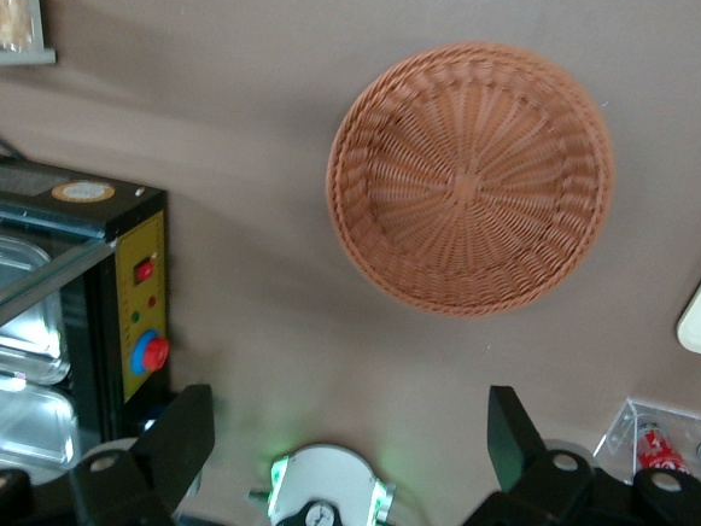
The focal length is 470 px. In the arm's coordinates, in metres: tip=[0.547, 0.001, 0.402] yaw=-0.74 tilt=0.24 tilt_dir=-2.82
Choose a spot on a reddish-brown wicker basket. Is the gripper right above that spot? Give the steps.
Reddish-brown wicker basket: pixel (471, 173)
Where the gripper would land: (416, 164)
Gap right in the picture ≈ 0.060 m
Gap up in the picture ≈ -0.008 m
Picture right, in the arm's axes = (cos(yaw), sin(yaw)) = (cos(-0.74), sin(-0.74)) = (0.738, -0.674)
Picture up, in the arm's axes = (-sin(yaw), cos(yaw)) = (0.674, 0.738)
Move = gap right × picture right + gap up × picture up = 0.060 × (0.738, -0.674) + (-0.008) × (0.674, 0.738) = (0.039, -0.046) m
New position = tip + move = (0.547, 0.001) + (0.039, -0.046) = (0.586, -0.045) m
Length of the move = √(0.039² + (-0.046)²) = 0.060 m
Lined up (within 0.02 m)? 0.060 ≥ 0.02, so no
